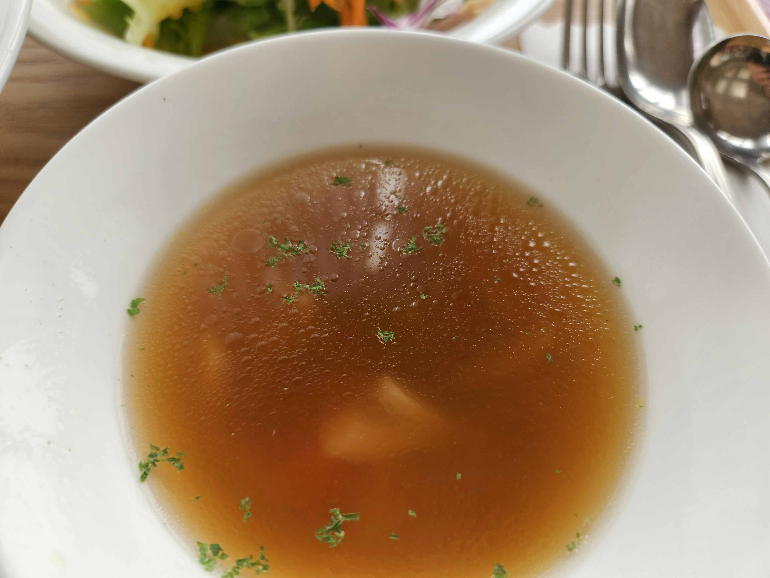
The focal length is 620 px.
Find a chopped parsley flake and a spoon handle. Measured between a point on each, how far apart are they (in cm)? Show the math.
Chopped parsley flake: pixel (285, 250), depth ≈ 16.6 cm
Spoon handle: pixel (707, 157), depth ≈ 17.0 cm
Gap across the image ≈ 11.8 cm
Depth gap = 17.0 - 16.6 = 0.4 cm
Total distance = √(gap across the image² + depth gap²) = √(11.8² + 0.4²) = 11.8 cm
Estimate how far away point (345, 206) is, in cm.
17.3
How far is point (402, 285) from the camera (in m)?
0.165
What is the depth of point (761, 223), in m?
0.164
